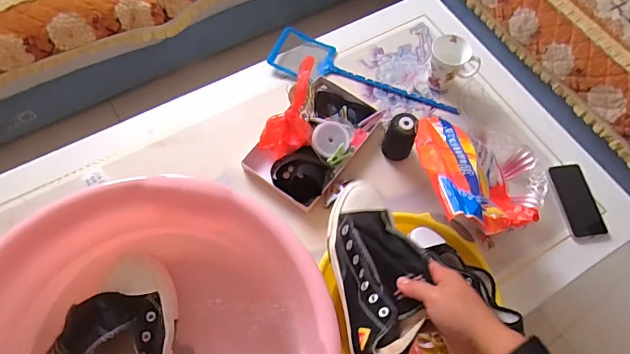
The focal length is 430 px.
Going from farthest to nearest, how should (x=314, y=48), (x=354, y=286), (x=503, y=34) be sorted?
1. (x=503, y=34)
2. (x=314, y=48)
3. (x=354, y=286)

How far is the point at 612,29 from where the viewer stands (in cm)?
119.4

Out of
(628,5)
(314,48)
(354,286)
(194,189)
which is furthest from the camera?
(628,5)

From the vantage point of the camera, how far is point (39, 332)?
499mm

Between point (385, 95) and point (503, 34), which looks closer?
point (385, 95)

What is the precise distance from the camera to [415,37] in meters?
1.099

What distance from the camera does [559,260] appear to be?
88.5 cm

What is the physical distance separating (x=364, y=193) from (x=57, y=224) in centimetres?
38.1

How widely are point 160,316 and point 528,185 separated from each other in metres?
0.761

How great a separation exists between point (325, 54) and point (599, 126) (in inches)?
34.41

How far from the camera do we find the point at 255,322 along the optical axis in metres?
0.504

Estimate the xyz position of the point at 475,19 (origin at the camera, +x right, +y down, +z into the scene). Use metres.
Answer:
(0.555, -0.548, 1.483)

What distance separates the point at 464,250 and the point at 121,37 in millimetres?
1125

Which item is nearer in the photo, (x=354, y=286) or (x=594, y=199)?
(x=354, y=286)

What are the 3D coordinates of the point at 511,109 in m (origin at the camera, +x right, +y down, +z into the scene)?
(0.472, -0.163, 1.027)

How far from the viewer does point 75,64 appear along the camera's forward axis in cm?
127.7

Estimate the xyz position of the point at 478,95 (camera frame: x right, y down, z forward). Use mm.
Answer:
(394, -197, 1029)

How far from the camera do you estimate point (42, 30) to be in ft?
3.785

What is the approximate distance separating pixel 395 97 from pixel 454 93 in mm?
148

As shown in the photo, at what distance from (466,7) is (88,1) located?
1196mm

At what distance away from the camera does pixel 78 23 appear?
1.186 metres

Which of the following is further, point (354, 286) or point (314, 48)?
point (314, 48)

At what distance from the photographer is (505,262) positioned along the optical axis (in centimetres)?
87.7
